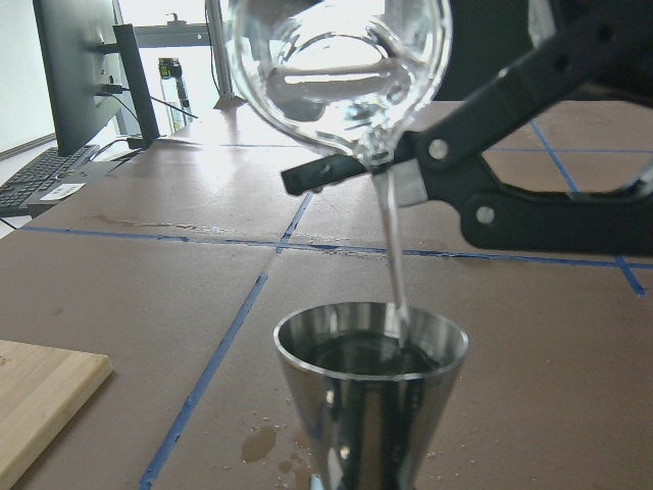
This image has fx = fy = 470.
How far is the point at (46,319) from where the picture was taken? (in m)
0.495 meters
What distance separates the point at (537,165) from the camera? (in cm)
80.8 centimeters
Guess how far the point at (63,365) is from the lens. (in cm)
40.5 centimeters
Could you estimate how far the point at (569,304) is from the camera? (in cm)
47.4 centimeters
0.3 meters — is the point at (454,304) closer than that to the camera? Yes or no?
no
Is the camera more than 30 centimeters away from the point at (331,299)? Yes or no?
yes
